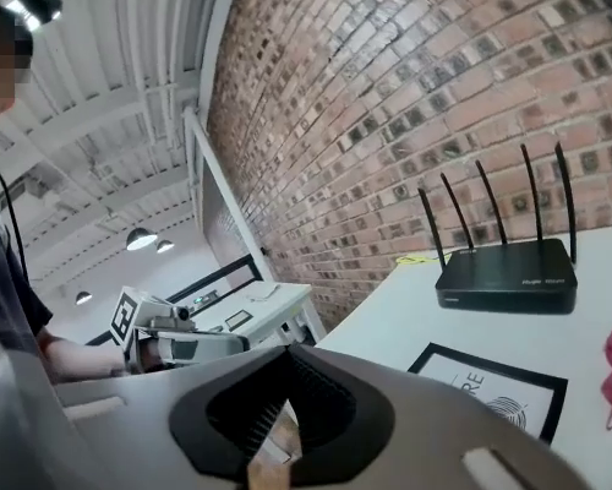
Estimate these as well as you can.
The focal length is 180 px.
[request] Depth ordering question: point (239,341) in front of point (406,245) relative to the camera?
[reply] yes
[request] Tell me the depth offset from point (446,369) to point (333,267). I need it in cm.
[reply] about 86.0 centimetres
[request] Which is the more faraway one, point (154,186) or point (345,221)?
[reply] point (154,186)
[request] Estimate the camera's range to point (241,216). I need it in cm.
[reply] about 150.8 centimetres
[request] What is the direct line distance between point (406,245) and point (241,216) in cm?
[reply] about 128.7 centimetres
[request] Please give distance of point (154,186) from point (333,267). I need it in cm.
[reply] about 328.7 centimetres
